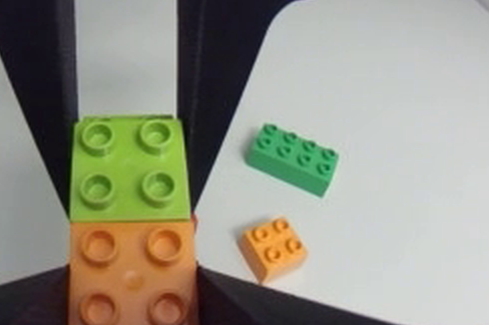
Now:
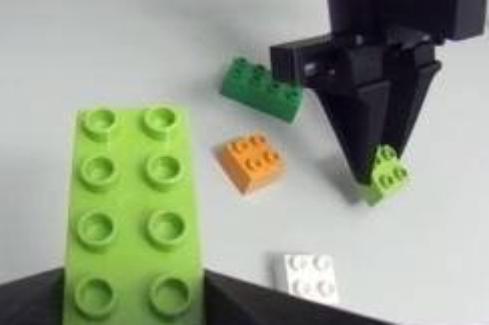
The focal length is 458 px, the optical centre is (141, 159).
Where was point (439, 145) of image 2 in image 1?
[482, 214]
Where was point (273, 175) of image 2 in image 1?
[293, 265]
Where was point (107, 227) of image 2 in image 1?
moved
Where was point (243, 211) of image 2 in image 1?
hidden
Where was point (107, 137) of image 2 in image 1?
moved
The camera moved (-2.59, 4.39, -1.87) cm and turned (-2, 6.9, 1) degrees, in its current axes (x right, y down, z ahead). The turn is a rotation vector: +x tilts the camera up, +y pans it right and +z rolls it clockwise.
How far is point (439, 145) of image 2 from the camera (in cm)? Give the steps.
In image 1: (482, 214)
Lens distortion: too large to triangulate
Depth by eye ≈ 36.0 cm
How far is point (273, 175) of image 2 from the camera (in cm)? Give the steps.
In image 1: (293, 265)
Lens distortion: too large to triangulate
Depth by eye ≈ 29.9 cm
